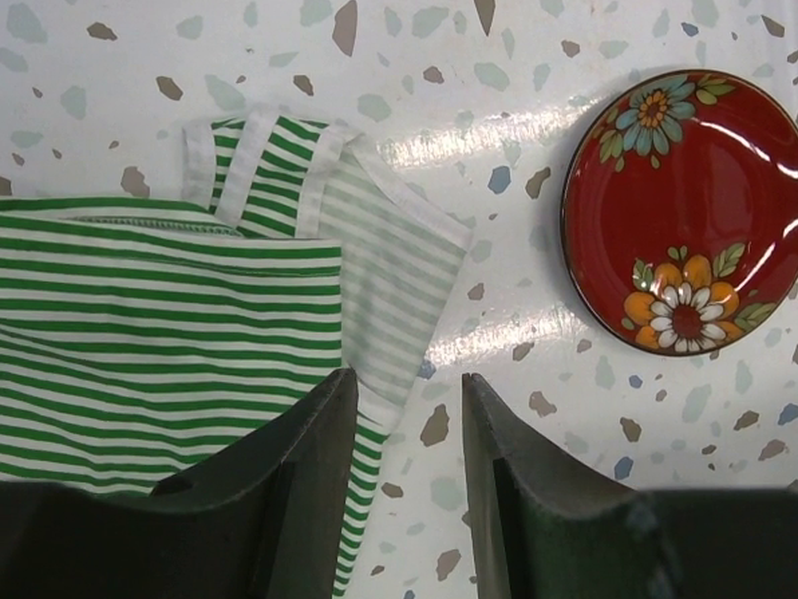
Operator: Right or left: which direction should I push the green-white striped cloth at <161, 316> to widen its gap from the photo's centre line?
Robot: Left.
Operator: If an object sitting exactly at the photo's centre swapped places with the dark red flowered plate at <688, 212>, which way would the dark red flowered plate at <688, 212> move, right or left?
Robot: Left.
